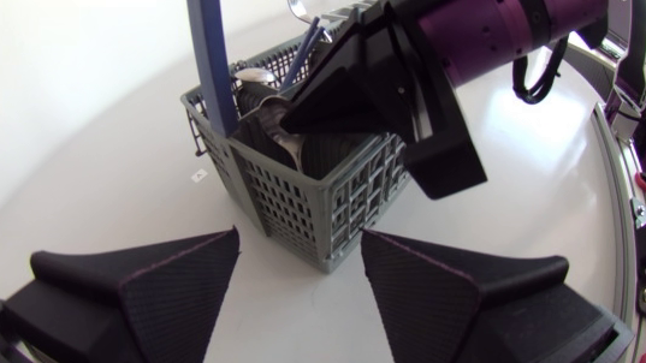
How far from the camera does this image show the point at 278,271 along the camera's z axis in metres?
0.22

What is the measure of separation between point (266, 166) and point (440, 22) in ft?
0.35

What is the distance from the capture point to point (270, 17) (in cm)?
72.2

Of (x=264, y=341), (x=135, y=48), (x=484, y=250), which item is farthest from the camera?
(x=135, y=48)

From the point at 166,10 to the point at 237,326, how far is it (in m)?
0.64

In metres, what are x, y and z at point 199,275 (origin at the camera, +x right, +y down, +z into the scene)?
(-0.036, 0.029, 0.072)

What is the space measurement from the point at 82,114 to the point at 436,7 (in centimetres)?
63.7

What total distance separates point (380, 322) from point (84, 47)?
25.81 inches

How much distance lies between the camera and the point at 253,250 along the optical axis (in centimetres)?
22.9

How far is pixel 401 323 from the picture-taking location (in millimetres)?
76

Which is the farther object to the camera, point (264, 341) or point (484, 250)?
point (484, 250)

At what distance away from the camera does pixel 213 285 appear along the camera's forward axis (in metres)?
0.08

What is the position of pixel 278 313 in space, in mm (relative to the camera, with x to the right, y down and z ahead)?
(-32, 102, 192)

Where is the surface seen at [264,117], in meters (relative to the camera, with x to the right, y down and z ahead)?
(-0.037, -0.040, 0.164)

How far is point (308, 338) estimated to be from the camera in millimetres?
178

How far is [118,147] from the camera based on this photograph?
1.132 ft

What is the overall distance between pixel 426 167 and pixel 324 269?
0.16m

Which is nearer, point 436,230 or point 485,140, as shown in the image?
point 436,230

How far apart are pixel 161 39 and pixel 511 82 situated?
75.7cm

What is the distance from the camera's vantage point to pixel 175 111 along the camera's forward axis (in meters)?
0.40

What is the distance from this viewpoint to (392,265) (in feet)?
0.27

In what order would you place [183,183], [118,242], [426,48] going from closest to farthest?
[426,48] < [118,242] < [183,183]

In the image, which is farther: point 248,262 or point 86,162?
point 86,162
